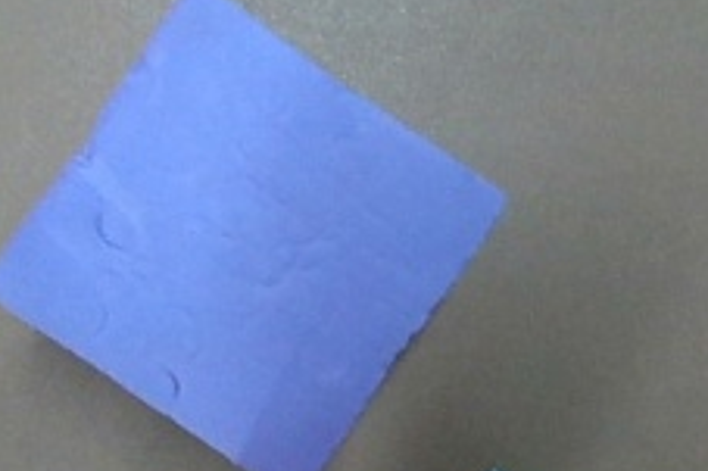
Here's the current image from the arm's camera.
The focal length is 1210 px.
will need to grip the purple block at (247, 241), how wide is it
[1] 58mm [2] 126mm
1
